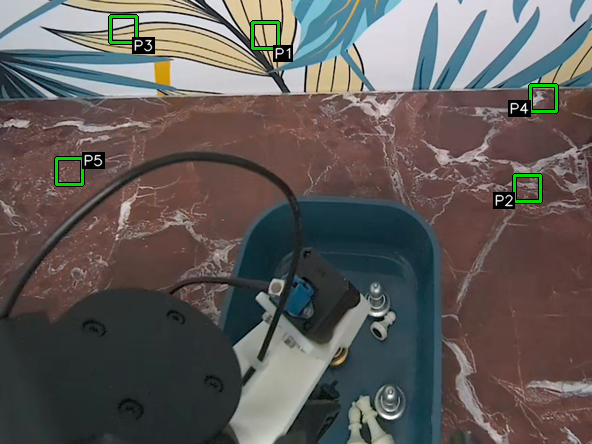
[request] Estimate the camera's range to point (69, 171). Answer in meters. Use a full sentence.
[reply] Point (69, 171) sits 0.559 m from the camera.
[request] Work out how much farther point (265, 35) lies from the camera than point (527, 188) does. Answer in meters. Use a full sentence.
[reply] With point (527, 188) set to zero depth, point (265, 35) sits at 0.092 m.
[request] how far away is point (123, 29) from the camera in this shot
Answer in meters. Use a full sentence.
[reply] The camera is separated from point (123, 29) by 0.555 m.
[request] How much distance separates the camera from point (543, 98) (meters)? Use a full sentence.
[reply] In this image, the depth of point (543, 98) is roughly 0.495 m.
